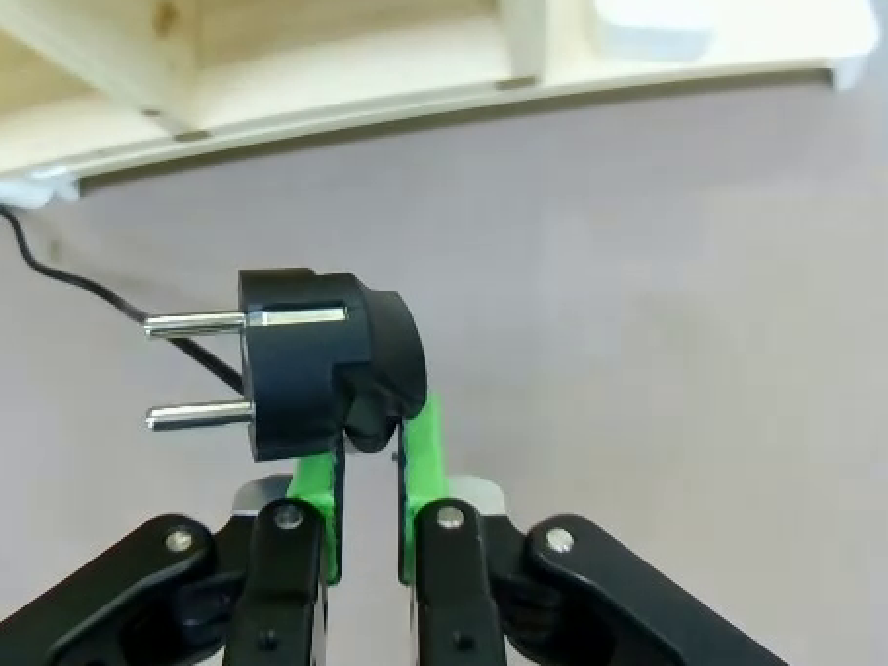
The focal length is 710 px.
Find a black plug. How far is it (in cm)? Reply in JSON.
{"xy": [332, 346], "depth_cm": 11.9}
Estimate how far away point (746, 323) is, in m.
0.37
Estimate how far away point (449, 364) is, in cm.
41.6
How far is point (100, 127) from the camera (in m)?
0.43
